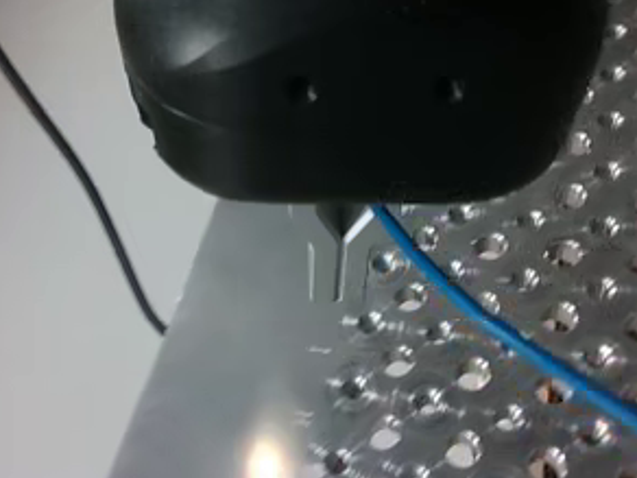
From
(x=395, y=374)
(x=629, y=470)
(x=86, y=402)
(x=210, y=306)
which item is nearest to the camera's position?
(x=629, y=470)

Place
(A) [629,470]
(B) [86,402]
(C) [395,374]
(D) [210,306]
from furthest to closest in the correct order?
(B) [86,402] > (D) [210,306] > (C) [395,374] > (A) [629,470]

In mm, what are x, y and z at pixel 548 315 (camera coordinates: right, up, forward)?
(63, -21, 186)

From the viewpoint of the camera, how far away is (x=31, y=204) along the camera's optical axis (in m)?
0.28

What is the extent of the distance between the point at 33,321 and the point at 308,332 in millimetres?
121

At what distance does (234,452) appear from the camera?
0.594 feet

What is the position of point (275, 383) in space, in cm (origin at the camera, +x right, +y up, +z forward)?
(-1.2, -4.2, 19.0)

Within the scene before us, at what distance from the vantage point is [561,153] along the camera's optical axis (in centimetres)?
21.4

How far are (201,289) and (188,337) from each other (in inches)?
0.67

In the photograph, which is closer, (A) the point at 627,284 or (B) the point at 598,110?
(A) the point at 627,284

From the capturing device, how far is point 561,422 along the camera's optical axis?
17.0 cm

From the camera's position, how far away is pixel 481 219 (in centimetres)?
20.7

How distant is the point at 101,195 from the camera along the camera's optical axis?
0.913 feet

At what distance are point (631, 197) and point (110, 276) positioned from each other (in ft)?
0.60

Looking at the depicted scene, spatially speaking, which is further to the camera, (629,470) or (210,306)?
(210,306)

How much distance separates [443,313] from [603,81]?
100 millimetres

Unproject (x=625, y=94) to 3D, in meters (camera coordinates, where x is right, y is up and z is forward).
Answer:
(0.099, 0.047, 0.222)

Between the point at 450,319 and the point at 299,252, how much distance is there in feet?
0.17

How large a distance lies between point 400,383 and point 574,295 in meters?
0.05

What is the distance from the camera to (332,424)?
18.0cm

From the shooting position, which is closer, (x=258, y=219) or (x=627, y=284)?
(x=627, y=284)

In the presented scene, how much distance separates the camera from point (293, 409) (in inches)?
7.28

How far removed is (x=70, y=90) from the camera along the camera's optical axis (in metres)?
0.31
